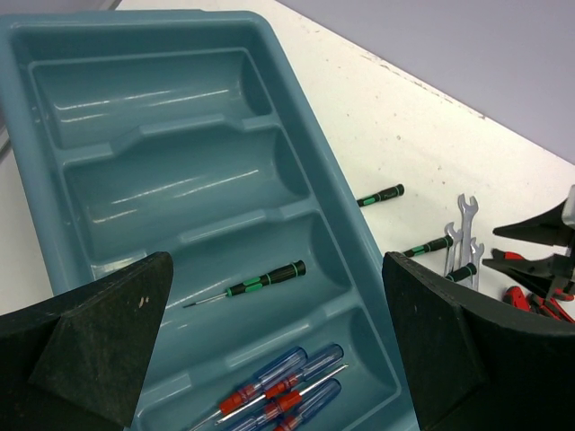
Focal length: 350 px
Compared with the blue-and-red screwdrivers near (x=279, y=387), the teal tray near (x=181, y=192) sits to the left in the photo.
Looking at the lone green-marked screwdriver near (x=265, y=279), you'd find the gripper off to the right in this shot.
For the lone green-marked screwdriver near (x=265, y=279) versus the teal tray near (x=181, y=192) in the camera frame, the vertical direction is down.
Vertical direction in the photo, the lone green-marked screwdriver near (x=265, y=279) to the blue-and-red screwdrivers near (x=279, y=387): down.
